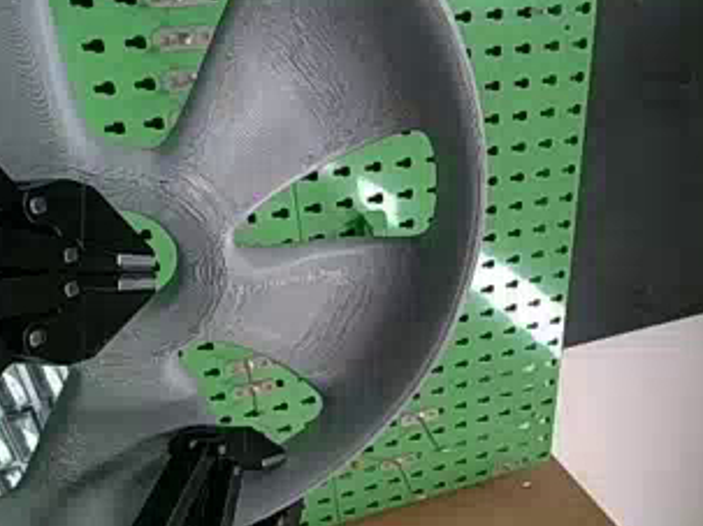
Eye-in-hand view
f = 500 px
Is the spot at x=676, y=149 less than 400 mm out from the lens? Answer: No.
Is the spot at x=639, y=404 less than 700 mm out from the lens? Answer: No.
Is the spot at x=363, y=205 less than 2000 mm out from the lens? Answer: Yes.
Is the spot at x=112, y=420 less than 400 mm out from the lens? Answer: Yes.
